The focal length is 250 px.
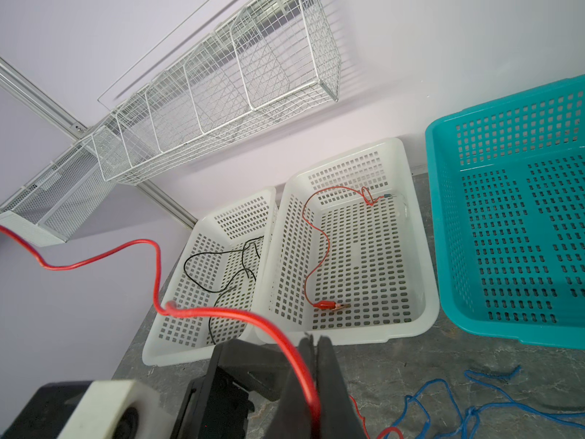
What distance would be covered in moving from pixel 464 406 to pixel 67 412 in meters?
0.366

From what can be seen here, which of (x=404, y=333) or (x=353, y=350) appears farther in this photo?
(x=353, y=350)

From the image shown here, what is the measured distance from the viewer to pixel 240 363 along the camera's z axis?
186mm

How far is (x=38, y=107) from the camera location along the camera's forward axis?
0.677 metres

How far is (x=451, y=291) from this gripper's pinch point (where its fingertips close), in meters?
0.238

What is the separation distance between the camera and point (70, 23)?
0.502 m

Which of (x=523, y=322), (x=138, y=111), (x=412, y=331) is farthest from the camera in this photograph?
(x=138, y=111)

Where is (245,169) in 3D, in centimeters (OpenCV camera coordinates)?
(-12.8, -13.5, 70.5)

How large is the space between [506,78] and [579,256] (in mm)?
279

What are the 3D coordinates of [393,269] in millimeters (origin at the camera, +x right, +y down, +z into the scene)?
(177, 79, 414)

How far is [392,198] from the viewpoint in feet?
1.642

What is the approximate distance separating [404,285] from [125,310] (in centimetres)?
78.5

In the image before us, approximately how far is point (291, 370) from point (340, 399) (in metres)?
0.017

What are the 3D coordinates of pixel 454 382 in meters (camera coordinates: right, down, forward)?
(0.203, 0.190, 0.298)

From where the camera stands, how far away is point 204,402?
173 mm

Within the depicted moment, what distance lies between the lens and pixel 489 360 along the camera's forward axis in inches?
11.40

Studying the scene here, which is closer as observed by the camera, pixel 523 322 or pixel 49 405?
pixel 49 405

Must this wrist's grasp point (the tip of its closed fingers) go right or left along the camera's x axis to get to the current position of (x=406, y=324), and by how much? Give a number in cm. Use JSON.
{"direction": "right", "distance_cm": 12.1}

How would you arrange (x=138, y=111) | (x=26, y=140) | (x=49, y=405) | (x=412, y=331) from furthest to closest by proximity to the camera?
(x=26, y=140), (x=138, y=111), (x=412, y=331), (x=49, y=405)

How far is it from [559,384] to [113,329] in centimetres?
93.7

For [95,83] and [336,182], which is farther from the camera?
[95,83]

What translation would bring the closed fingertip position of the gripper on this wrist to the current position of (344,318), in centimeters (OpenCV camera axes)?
(8.4, 10.8, 32.1)

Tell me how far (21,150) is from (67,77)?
0.695 ft

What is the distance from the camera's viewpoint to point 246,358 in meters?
0.188

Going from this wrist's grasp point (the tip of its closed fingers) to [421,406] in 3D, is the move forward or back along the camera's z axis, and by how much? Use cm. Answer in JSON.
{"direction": "forward", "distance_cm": 20.8}

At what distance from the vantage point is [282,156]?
63.2 cm

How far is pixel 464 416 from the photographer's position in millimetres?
277
